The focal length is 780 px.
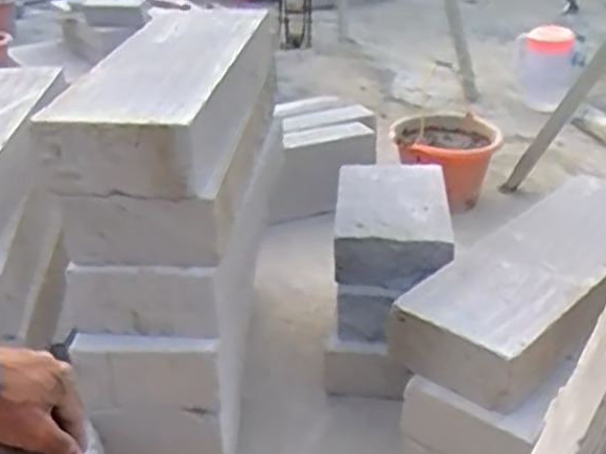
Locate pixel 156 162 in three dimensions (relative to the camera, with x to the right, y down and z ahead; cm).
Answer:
(-18.0, -8.0, 96.9)

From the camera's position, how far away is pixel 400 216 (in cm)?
139.5

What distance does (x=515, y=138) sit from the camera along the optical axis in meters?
2.573

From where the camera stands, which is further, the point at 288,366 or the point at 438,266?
the point at 288,366

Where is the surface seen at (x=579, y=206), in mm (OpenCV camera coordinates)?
(512, -39, 1427)

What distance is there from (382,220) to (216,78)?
0.421 m

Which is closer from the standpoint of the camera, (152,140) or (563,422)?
(563,422)

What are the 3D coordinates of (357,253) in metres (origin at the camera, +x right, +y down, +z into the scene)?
(0.096, 0.046, 1.363)

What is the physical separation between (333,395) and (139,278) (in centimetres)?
54.4

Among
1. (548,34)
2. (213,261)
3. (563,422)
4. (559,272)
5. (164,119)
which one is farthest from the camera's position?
(548,34)

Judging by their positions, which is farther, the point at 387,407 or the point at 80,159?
the point at 387,407

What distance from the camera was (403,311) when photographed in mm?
1124

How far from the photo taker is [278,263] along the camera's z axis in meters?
1.912

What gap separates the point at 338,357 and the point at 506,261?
1.335ft

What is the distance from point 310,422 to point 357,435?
4.33 inches

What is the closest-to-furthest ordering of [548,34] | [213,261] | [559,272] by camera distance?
[213,261] → [559,272] → [548,34]

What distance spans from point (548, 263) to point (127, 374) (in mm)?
679

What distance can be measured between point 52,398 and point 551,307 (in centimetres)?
73.7

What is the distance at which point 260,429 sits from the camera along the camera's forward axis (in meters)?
1.407

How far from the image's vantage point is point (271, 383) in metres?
1.509

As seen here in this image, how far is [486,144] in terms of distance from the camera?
2.049 metres

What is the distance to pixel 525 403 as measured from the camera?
1.045 meters

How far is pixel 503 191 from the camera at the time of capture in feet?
7.611
